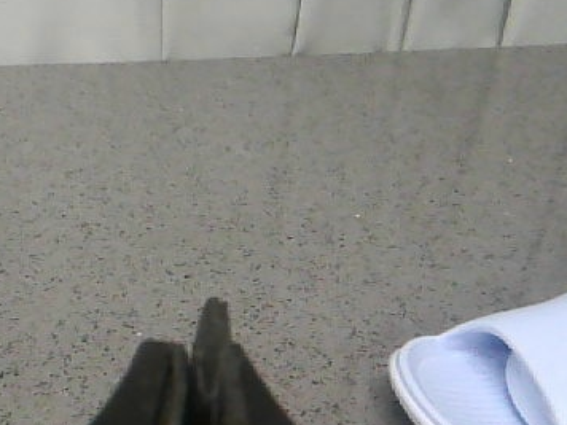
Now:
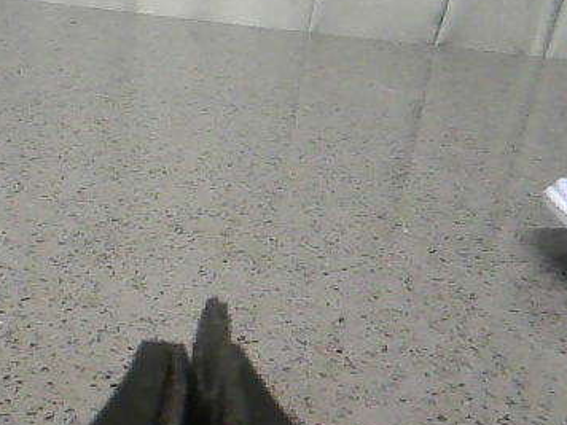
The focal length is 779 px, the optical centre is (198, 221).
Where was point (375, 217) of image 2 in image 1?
hidden
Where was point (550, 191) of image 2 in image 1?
[395, 372]
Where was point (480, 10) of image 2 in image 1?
[332, 16]
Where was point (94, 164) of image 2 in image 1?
out of view
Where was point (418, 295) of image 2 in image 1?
out of view
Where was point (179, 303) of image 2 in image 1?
out of view
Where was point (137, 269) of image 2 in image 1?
out of view
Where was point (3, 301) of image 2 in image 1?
out of view
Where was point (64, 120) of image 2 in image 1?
out of view
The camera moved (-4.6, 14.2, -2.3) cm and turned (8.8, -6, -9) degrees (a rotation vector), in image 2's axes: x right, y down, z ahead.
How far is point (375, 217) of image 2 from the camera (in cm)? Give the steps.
In image 1: hidden, so can't triangulate
Depth by eye ~ 37.0 cm
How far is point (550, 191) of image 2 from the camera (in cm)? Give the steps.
In image 1: (395, 372)
Lens distortion: small
Without the rotation = (395, 372) rotated by (-8.8, 6, 9) degrees = (458, 546)
Parallax in y = 546 - 191 = 355 px
Pixels from centre = 546 - 221 = 325 px
Depth = (focal length * move down - pixels from centre * move ahead) / parallax = (779 * 14.2 - 325 * (-2.3)) / 355 = (11061.8 - (-747.5)) / 355 = 11809.3 / 355 = 33.3 cm
